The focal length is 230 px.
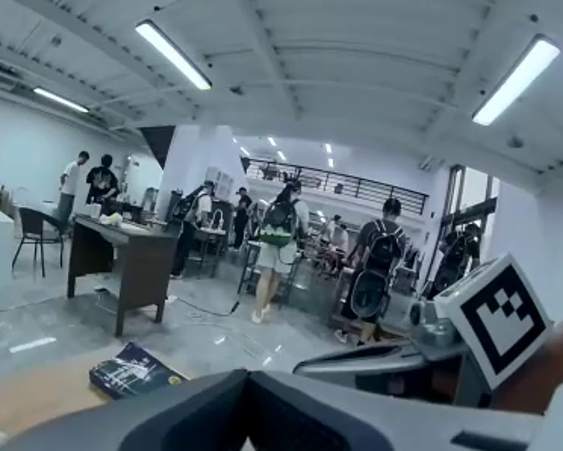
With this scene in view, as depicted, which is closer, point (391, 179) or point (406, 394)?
point (406, 394)

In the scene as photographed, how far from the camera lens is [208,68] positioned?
2.713 m

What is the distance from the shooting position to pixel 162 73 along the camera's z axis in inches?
112.38

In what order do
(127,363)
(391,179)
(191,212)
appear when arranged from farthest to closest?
(391,179) → (191,212) → (127,363)

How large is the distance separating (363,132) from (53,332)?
4.045 m

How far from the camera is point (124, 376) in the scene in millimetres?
437

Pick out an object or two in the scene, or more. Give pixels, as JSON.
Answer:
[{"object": "table", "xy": [21, 403]}]

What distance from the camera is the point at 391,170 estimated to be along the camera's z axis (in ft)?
19.862

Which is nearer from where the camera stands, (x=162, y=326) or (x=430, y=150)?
(x=162, y=326)

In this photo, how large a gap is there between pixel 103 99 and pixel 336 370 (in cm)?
534.7

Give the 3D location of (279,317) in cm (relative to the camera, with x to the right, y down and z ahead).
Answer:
(-0.9, 111.3, 265.1)

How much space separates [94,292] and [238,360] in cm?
152.6

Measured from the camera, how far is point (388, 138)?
3168 mm

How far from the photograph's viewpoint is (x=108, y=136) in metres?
4.106

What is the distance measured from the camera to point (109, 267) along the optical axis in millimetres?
1755

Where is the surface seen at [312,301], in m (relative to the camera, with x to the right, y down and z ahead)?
(0.470, 1.099, 3.219)

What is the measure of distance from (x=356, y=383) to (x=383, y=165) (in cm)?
669.8

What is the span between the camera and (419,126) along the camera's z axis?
2955mm
